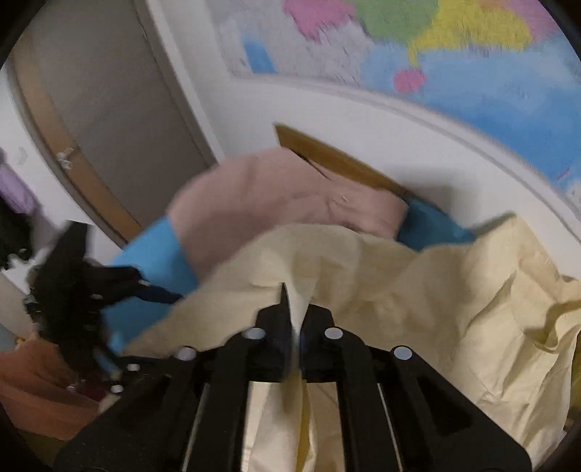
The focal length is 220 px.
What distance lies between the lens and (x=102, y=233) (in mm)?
1116

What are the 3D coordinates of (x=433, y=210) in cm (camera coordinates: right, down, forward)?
(16.3, -3.0, 21.3)

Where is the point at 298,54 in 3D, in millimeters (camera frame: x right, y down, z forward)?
(13, -263, 242)

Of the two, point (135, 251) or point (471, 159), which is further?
point (135, 251)

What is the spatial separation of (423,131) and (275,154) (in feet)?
0.857

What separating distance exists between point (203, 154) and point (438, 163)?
1351 millimetres

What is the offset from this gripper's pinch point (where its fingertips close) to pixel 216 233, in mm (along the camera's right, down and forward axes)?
(-101, -41, 163)

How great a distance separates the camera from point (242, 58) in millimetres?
364

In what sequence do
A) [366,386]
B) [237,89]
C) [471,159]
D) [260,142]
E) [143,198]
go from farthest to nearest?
1. [143,198]
2. [260,142]
3. [237,89]
4. [471,159]
5. [366,386]

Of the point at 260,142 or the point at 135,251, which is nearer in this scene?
the point at 135,251

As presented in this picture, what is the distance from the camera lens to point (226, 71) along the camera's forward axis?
47.5 cm

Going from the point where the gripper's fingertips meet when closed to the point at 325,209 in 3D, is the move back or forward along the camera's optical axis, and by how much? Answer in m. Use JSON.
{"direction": "forward", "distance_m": 0.133}

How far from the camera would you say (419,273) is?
0.545 ft

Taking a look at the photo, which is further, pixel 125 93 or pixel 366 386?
pixel 125 93

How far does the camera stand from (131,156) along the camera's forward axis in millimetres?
966

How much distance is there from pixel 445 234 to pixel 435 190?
0.049 metres

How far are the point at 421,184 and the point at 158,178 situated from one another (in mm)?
1377

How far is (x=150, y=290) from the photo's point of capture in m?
0.210

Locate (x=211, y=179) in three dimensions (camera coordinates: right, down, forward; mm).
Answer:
(-131, -96, 349)

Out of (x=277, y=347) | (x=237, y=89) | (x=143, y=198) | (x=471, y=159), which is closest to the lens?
(x=277, y=347)

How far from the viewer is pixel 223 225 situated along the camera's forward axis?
296 mm

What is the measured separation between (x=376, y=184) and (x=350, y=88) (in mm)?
130

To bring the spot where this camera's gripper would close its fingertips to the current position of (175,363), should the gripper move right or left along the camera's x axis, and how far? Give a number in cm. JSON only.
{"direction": "left", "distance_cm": 3.9}

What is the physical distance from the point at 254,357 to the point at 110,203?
1501mm

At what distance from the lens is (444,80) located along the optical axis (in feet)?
0.380

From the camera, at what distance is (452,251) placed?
164 millimetres

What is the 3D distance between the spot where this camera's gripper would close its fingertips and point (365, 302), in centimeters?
7.2
